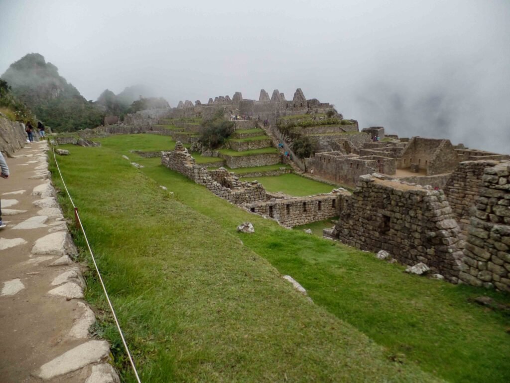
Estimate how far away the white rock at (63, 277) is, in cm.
336.1
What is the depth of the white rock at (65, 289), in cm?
314.1
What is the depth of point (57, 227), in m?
4.605
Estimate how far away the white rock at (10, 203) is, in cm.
579.7
